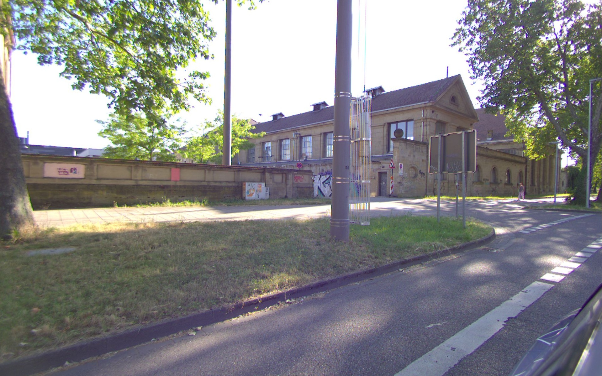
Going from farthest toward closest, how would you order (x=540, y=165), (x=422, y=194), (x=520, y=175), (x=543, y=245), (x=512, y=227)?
(x=540, y=165) → (x=520, y=175) → (x=422, y=194) → (x=512, y=227) → (x=543, y=245)

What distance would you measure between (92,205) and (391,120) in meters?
25.5

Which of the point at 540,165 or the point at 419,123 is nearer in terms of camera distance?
the point at 419,123

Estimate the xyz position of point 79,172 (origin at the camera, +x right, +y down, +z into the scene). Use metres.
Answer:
(-7.83, -0.42, 11.19)

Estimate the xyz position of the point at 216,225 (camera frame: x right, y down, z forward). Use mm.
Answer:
(-2116, 1033, 8163)

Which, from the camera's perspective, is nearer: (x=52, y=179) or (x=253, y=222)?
(x=253, y=222)

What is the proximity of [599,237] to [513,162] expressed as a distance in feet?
126

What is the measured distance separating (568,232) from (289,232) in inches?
348

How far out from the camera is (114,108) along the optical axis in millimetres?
9935

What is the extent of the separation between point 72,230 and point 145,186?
627cm

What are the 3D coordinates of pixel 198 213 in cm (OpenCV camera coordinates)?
(-324, 91, 1025)

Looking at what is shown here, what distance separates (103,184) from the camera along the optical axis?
11.6 metres

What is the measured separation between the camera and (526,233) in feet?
31.0

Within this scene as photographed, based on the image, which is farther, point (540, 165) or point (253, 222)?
point (540, 165)

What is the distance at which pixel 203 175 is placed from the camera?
14.2 meters

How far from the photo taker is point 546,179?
52.1 metres

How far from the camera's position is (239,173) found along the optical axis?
15.3m

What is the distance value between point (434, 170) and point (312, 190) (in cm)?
886

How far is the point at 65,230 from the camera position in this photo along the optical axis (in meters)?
6.62

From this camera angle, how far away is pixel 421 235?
7.43 m

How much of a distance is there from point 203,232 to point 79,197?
6732 millimetres

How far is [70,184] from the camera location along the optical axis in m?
10.9

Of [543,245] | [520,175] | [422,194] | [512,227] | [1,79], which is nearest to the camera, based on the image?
[1,79]
